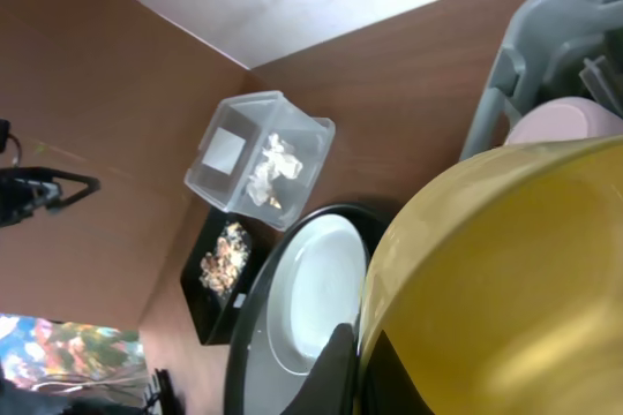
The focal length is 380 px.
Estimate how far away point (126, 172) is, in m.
0.96
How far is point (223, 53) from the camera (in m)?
1.06
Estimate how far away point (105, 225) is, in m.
0.95
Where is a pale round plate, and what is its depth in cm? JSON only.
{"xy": [322, 266], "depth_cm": 47.0}
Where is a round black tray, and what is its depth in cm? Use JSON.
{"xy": [370, 223], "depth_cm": 41.6}
